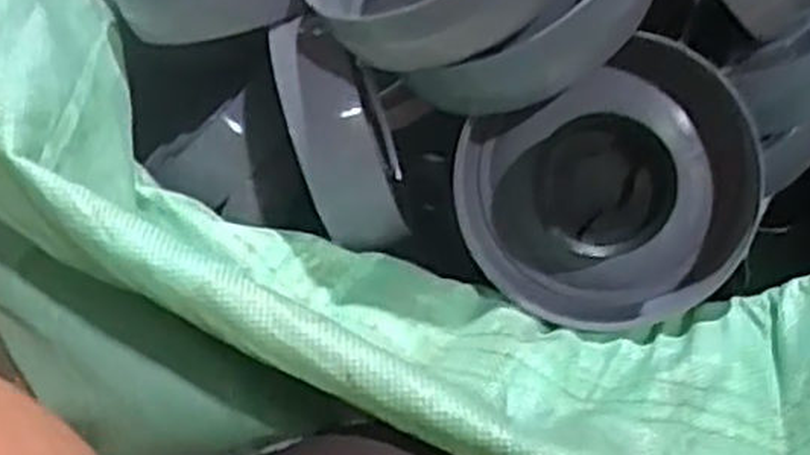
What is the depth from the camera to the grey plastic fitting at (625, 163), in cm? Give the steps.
Edges: (452, 180), (763, 180)
Actual size parallel to the image plane: about 17.2 cm
Size in the image = 763 - 452 = 311 px
Focal length: about 920 px
Depth = focal length * actual size / size in the image = 920 * 17.2 / 311 = 50.9 cm
